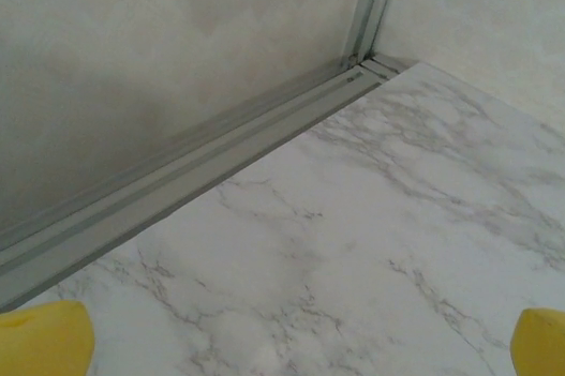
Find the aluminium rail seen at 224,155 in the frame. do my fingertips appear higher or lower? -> lower
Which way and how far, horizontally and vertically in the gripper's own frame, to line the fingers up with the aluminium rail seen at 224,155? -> 0.072 m left, 0.080 m down
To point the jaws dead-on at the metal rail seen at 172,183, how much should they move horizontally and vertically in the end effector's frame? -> 0.107 m left, 0.085 m down
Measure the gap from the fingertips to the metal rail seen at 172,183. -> 0.267 m
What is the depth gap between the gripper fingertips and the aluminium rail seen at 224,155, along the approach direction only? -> 0.273 m
